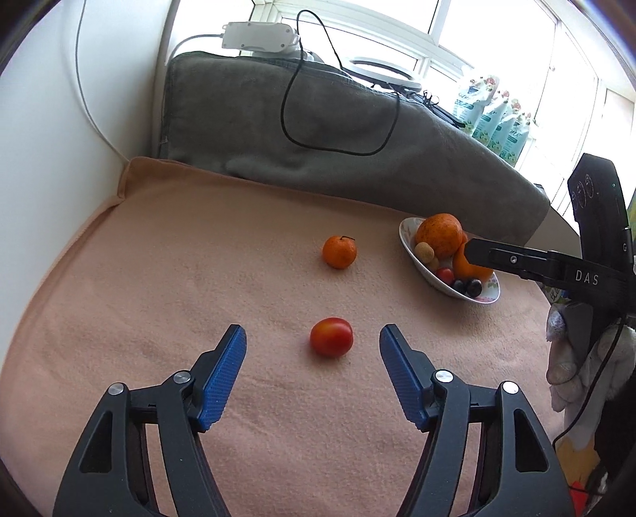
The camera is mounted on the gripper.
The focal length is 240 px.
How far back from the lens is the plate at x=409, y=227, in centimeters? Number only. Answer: 33.6
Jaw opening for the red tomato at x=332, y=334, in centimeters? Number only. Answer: 3.3
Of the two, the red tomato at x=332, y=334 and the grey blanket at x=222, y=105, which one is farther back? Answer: grey blanket
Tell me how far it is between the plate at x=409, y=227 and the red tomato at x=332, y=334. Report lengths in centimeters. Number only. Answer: 23.2
